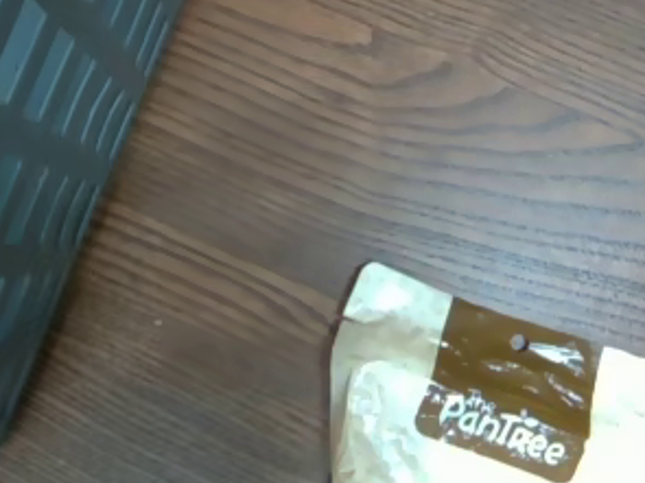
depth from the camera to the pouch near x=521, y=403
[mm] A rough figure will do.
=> 308
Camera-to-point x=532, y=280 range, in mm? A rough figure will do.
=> 327
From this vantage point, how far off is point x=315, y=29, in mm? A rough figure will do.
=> 334
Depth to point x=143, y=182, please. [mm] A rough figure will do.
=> 331
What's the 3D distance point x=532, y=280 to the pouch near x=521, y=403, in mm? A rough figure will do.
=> 56
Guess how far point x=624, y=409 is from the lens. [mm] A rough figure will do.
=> 313
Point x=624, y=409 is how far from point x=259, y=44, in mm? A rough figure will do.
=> 232
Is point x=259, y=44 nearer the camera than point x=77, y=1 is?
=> No
